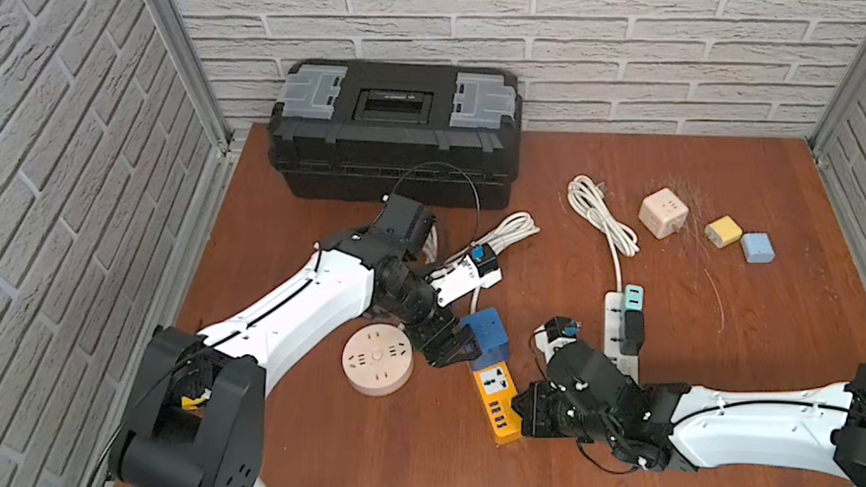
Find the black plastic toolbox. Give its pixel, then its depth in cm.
(421, 134), 99.8 cm
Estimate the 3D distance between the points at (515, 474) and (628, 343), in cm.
23.7
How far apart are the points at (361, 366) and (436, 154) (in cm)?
34.1
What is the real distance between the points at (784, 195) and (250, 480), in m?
1.013
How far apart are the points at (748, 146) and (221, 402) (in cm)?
108.2
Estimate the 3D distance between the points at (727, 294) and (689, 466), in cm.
44.8
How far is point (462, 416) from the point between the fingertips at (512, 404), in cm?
7.8
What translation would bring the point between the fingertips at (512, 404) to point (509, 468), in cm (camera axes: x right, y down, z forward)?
-0.4, 8.1, -1.5
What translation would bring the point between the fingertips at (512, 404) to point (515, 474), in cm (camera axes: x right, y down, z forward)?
0.3, 8.6, -2.2
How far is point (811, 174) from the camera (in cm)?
119.0
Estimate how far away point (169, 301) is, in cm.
105.7
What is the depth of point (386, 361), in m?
0.912
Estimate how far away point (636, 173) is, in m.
1.188
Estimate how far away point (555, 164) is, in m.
1.200
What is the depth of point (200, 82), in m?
1.139
